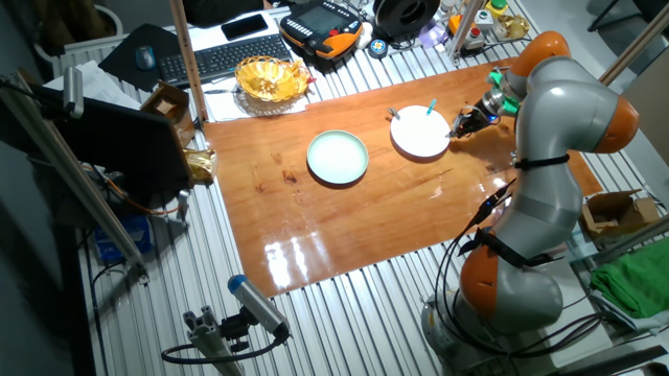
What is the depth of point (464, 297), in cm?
99.7
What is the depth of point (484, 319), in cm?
98.9
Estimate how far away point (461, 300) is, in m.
1.003
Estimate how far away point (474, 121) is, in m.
1.484
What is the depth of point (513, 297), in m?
0.957
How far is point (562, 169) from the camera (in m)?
0.928
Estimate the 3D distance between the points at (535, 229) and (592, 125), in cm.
22.3
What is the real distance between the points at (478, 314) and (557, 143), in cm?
38.2
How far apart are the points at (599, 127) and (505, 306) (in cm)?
39.1
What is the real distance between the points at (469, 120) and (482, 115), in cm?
5.0
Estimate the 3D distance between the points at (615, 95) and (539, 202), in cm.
24.9
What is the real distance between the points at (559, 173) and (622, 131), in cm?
13.6
